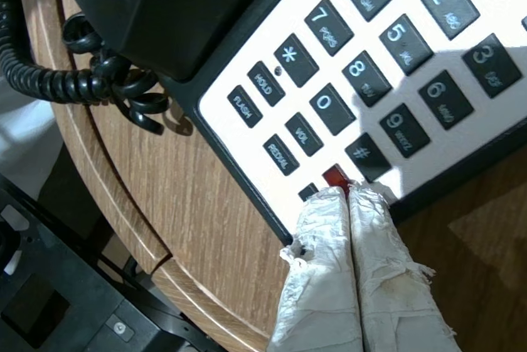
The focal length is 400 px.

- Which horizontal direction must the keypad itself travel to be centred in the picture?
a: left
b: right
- a
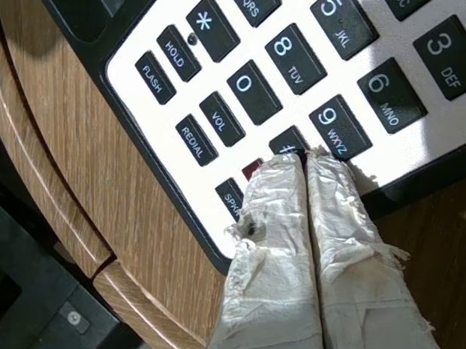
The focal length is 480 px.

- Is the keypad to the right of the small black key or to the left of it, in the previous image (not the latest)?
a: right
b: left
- b
